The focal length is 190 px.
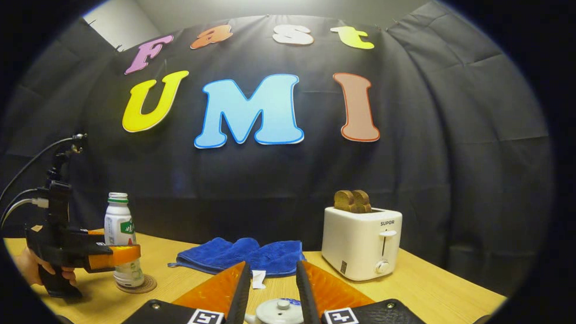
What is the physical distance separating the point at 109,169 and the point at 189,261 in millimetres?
576

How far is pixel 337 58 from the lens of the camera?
2.301 ft

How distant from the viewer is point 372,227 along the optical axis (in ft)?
1.000

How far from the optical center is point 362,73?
26.77 inches

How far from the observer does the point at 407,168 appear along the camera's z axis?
575 millimetres

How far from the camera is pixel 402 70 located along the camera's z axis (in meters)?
0.662

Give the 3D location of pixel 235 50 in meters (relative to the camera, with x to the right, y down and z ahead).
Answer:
(-0.221, -0.600, 0.700)

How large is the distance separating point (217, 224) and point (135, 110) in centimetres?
64.4

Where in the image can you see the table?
(438, 290)

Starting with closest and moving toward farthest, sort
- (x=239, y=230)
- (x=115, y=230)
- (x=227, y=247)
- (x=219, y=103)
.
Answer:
(x=115, y=230) → (x=227, y=247) → (x=239, y=230) → (x=219, y=103)

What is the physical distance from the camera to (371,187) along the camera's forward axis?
0.576 meters

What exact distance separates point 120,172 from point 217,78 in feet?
1.882

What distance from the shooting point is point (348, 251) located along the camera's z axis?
1.070 feet

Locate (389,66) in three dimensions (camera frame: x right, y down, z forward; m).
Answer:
(0.490, -0.528, 0.687)

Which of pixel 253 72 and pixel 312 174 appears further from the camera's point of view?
pixel 253 72

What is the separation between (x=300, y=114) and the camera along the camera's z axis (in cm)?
61.3

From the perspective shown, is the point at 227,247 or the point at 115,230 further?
the point at 227,247

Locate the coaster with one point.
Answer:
(145, 287)

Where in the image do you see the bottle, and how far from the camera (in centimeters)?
(123, 240), 18.9 centimeters

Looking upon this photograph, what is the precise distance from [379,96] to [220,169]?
674 millimetres
